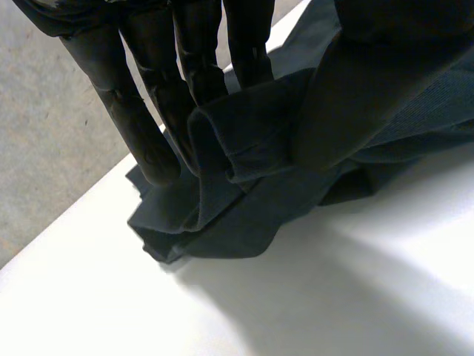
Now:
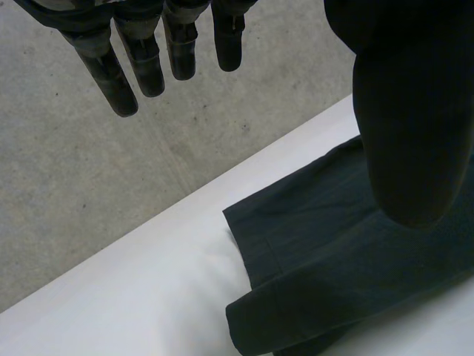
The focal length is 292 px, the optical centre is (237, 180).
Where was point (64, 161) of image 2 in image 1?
[50, 75]
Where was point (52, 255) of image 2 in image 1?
[69, 177]
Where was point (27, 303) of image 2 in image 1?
[59, 223]
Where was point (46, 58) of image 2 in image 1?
out of view
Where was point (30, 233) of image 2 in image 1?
[40, 157]
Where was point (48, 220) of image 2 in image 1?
[53, 142]
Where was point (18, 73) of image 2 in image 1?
out of view
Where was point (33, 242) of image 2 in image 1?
[46, 167]
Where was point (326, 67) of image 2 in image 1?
out of view
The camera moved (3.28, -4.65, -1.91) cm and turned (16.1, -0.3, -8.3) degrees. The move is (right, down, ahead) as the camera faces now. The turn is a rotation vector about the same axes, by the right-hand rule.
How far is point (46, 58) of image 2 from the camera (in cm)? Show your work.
In image 1: out of view, so can't triangulate
Depth by eye ≈ 55.9 cm
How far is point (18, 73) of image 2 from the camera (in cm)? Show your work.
In image 1: out of view, so can't triangulate
Depth by eye ≈ 54.1 cm
